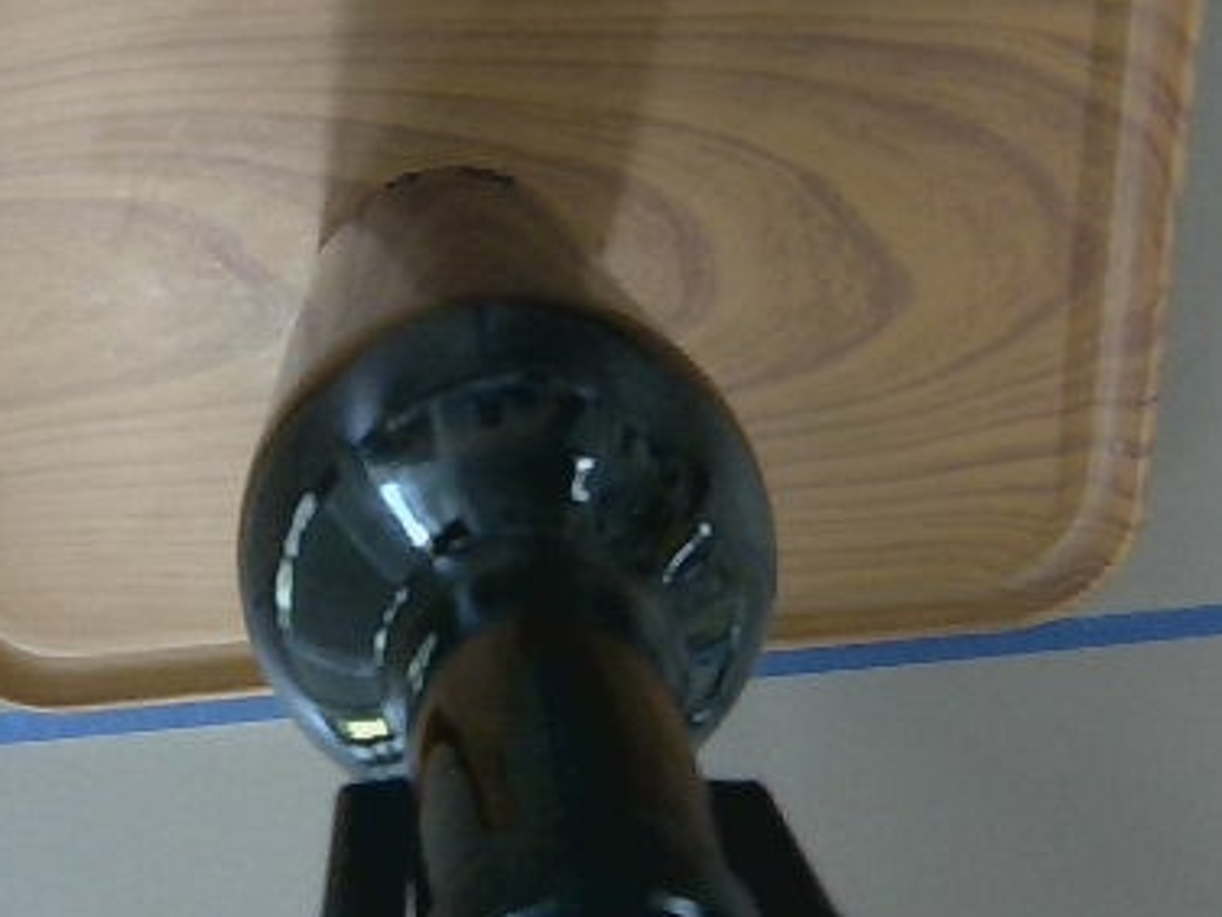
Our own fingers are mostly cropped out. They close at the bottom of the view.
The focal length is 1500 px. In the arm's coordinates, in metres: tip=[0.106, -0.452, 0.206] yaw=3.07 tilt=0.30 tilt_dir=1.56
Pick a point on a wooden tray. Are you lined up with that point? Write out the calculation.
Wooden tray: at (814, 14)
Going straight down, the gripper lands at: (472, 233)
Offset right in the picture ≈ 0.077 m
Offset up in the picture ≈ 0.051 m
Picture right, in the arm's axes = (cos(yaw), sin(yaw)) = (cos(3.07), sin(3.07)) = (-0.997, 0.072)
Picture up, in the arm's axes = (-sin(yaw), cos(yaw)) = (-0.072, -0.997)
Move = offset right × picture right + offset up × picture up = 0.077 × (-0.997, 0.072) + 0.051 × (-0.072, -0.997) = (-0.080, -0.045) m
Target = tip + move = (0.106, -0.452) + (-0.080, -0.045) = (0.026, -0.497) m
Length of the move = √((-0.080)² + (-0.045)²) = 0.092 m
Lined up (within 0.02 m)? 0.092 ≥ 0.02, so no
